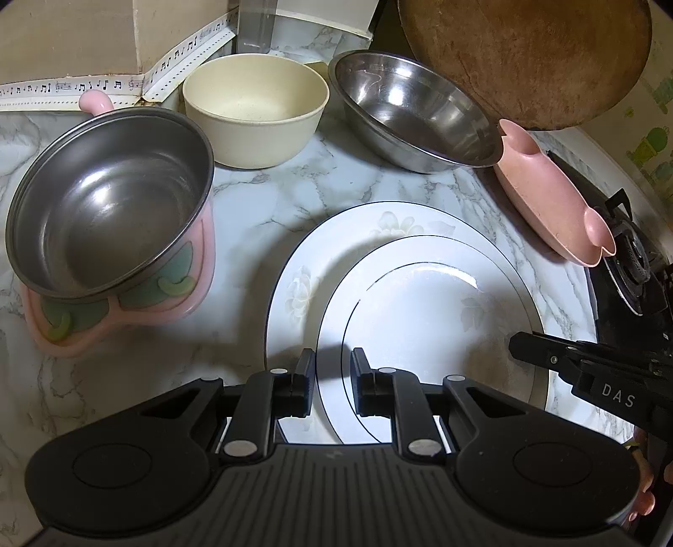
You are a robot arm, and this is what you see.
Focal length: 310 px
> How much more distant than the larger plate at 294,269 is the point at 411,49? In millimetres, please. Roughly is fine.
approx. 159 mm
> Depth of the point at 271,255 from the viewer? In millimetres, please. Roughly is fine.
approx. 208 mm
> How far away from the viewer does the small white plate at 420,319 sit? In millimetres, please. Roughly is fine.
approx. 191 mm
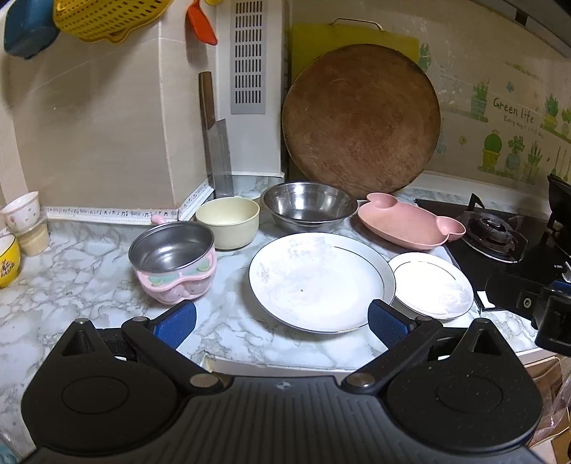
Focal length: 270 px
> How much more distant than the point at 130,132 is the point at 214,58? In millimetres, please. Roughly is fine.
approx. 120 mm
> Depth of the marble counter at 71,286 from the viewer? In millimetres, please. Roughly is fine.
approx. 354 mm
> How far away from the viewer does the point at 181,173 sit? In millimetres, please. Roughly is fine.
approx. 429 mm
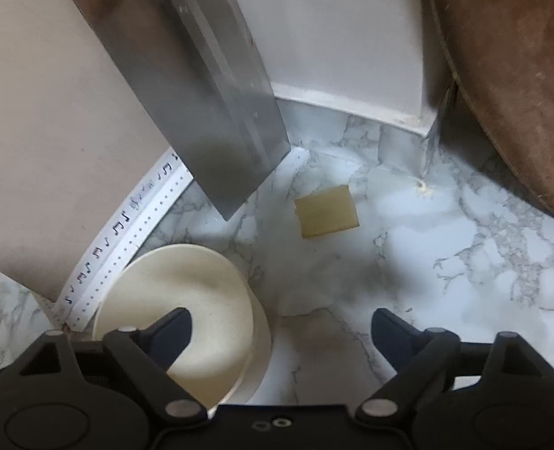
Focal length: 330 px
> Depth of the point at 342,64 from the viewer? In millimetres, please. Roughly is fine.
approx. 210 mm
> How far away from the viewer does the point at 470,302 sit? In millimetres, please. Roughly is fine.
approx. 191 mm
